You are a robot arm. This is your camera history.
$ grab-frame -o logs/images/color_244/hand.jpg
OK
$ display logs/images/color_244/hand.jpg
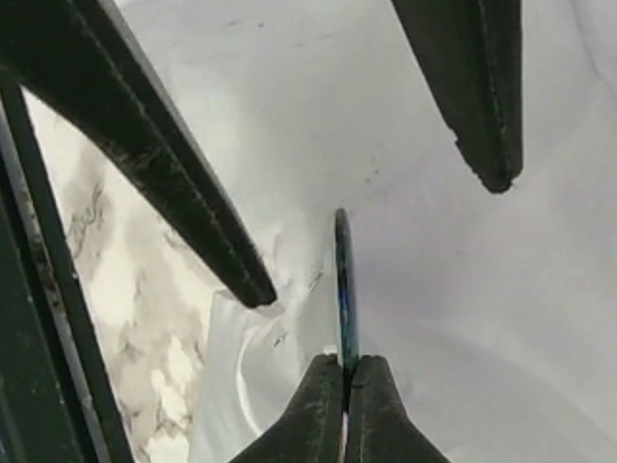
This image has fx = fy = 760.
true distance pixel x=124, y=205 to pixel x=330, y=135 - 11.9 centimeters
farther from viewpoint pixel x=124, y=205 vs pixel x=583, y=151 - Pixel x=124, y=205
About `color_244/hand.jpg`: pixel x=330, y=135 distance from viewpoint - 30.4 centimeters
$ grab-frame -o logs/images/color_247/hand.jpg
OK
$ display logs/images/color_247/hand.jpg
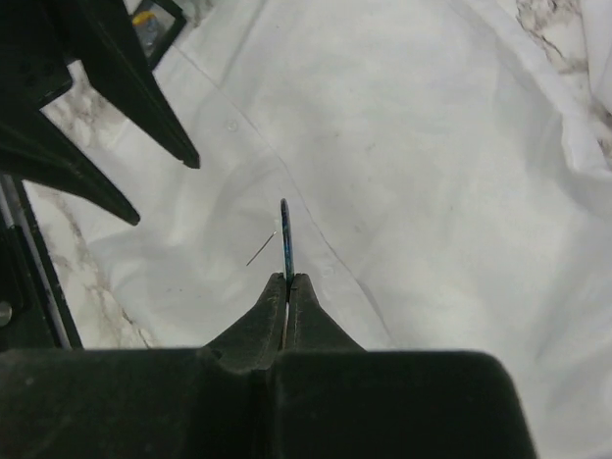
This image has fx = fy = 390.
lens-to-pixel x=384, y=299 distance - 30.0 centimeters
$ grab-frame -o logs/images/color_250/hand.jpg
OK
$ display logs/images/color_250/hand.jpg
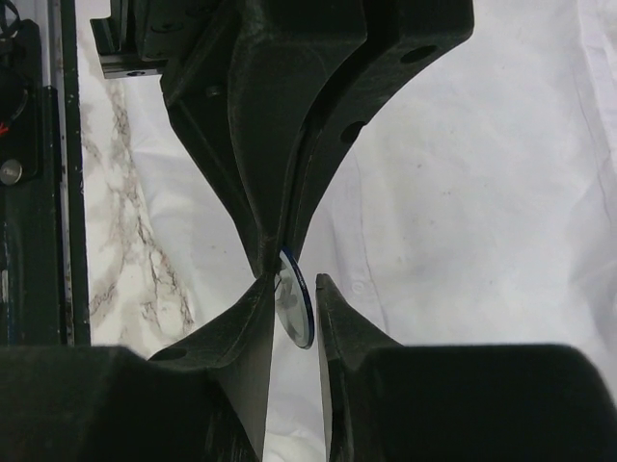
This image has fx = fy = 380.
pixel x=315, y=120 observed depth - 9.9 centimeters
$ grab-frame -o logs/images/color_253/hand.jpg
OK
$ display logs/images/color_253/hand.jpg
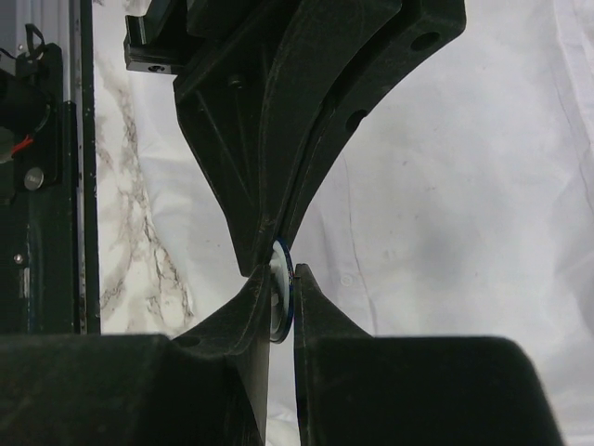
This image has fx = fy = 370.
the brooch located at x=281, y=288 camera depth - 13.8 centimeters
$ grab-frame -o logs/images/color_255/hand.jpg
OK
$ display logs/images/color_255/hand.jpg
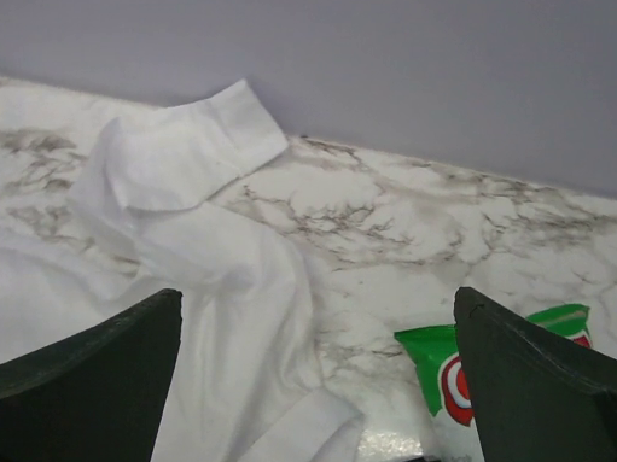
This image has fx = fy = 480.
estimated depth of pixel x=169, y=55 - 51.4 centimeters
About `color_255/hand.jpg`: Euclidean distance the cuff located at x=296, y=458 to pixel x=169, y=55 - 42.1 centimeters
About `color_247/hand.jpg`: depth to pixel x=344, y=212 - 32.6 centimeters
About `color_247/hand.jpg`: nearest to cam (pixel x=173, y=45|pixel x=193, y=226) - Pixel x=193, y=226
